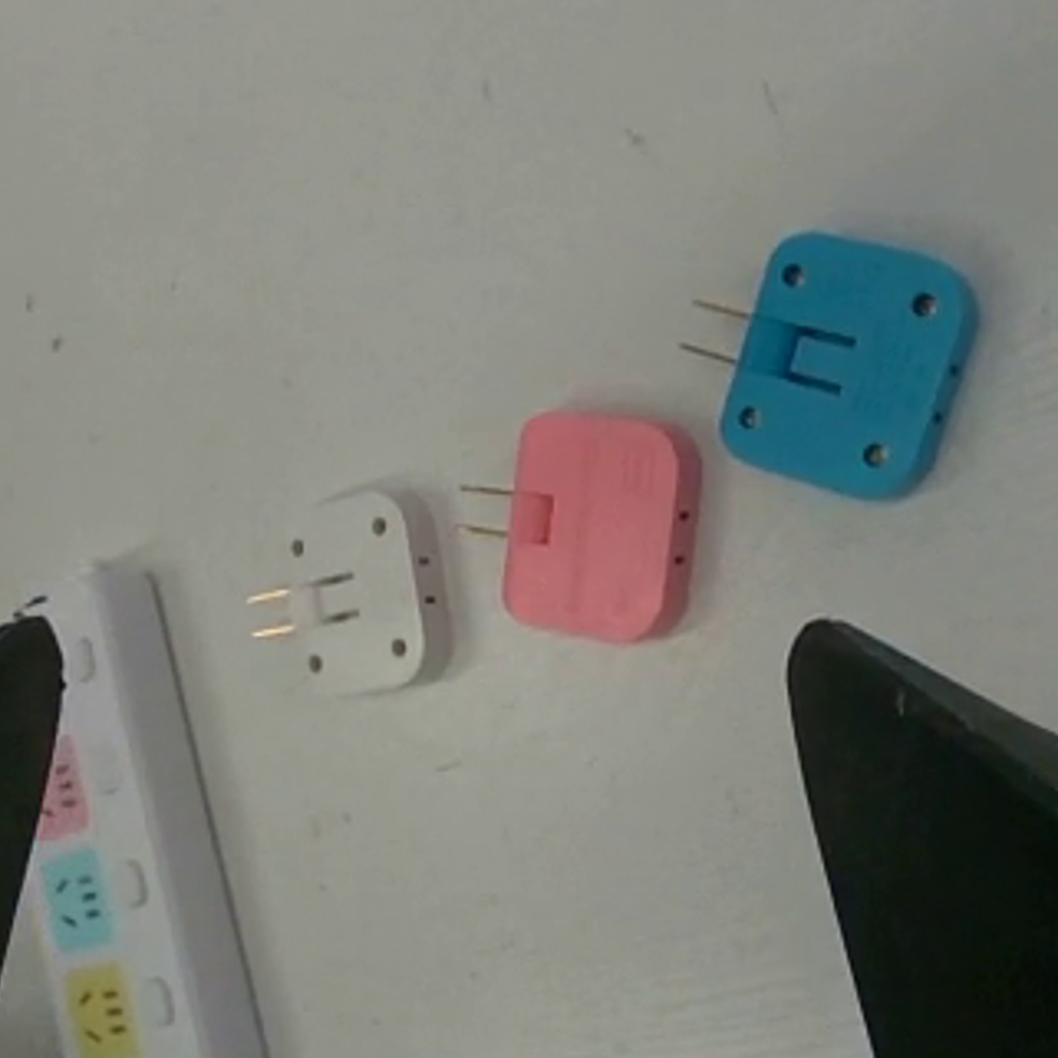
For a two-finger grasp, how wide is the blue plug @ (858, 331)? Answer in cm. 5.6 centimeters
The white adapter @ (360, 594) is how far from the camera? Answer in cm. 42.6 centimeters
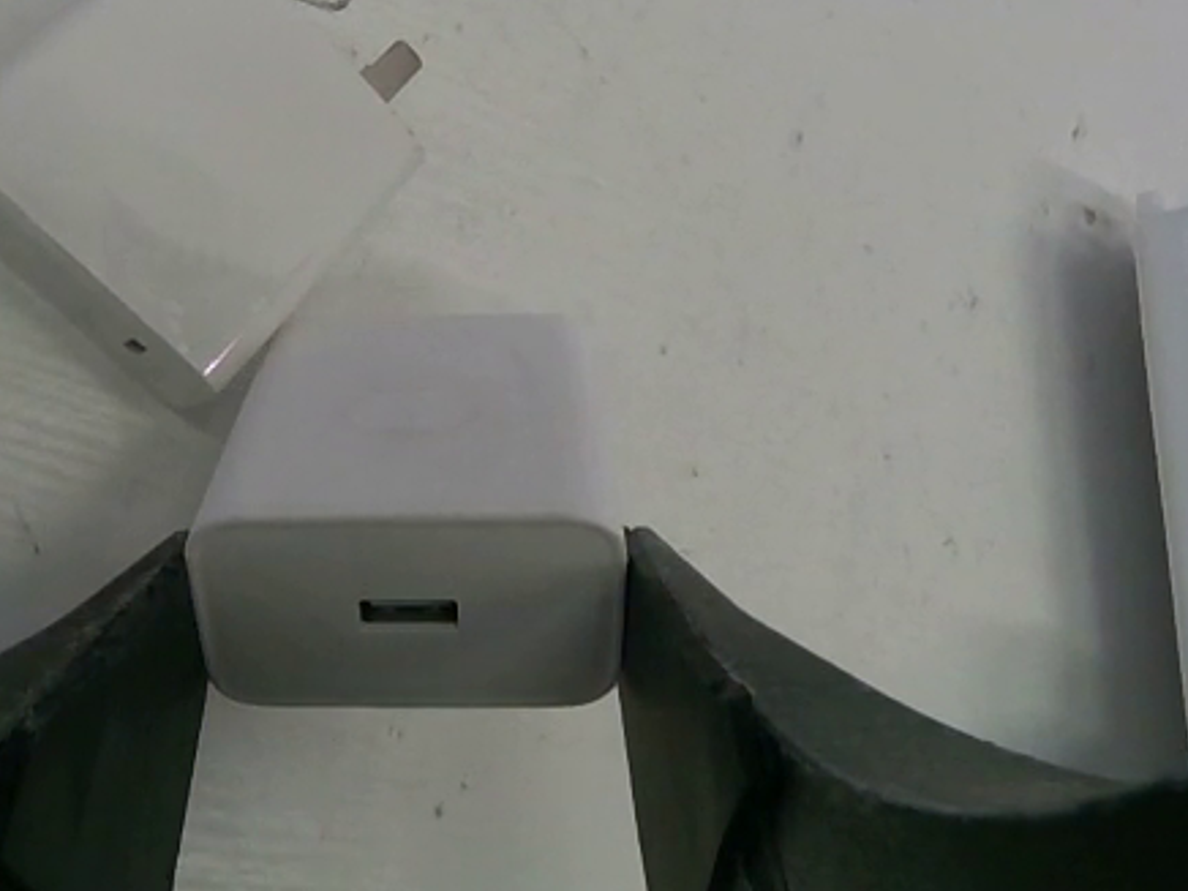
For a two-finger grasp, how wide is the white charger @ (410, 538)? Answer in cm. 4.9 centimeters
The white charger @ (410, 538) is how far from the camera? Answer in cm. 12.6 centimeters
